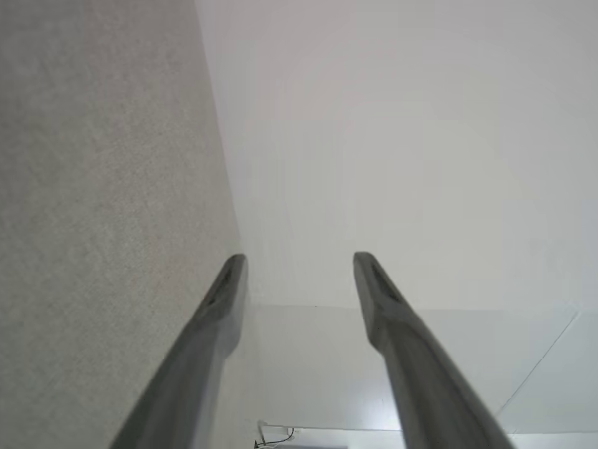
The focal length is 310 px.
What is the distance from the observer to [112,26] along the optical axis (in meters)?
0.184

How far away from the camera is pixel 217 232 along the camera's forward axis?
1.295 feet

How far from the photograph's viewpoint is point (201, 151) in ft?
1.136

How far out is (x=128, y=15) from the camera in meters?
0.203
